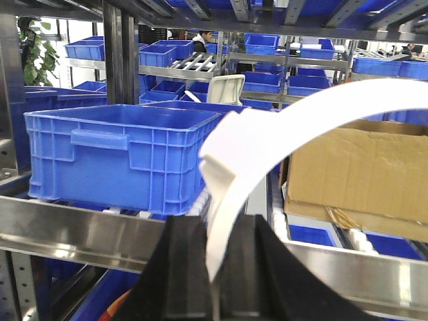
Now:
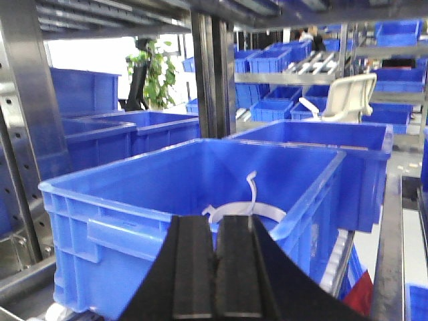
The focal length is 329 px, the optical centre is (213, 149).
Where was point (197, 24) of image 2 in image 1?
[109, 14]
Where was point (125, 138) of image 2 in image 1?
[48, 101]
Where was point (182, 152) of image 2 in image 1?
[106, 111]
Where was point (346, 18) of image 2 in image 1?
[222, 27]
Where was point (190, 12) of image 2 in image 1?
[103, 3]
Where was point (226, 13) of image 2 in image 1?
[135, 9]
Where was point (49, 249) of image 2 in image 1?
[8, 173]
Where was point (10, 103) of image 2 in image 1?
out of view
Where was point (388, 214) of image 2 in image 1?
hidden
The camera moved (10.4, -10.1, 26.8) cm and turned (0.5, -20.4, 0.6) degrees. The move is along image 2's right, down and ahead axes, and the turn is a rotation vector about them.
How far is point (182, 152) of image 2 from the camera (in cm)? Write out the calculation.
Match in image 1: (106, 111)
Lens distortion: small
Without the rotation = (106, 111) rotated by (-0.5, 20.4, -0.6) degrees = (226, 116)
Parallax in x = 226 − 182 = 44 px
Pixels from centre = 226 − 213 = 13 px
Depth = (focal length × move right − pixels from centre × move ahead) ÷ parallax = (329 × 10.4 − 13 × 26.8) ÷ 44 = (3421.6 − 348.4) ÷ 44 = 3073.2 ÷ 44 = 69.8 cm
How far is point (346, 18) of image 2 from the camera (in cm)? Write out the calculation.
Match in image 1: (222, 27)
Lens distortion: small
Without the rotation = (222, 27) rotated by (-0.5, 20.4, -0.6) degrees = (344, 20)
Parallax in x = 344 − 346 = -2 px, too small to triangulate
Depth by eye ≈ 93.3 cm
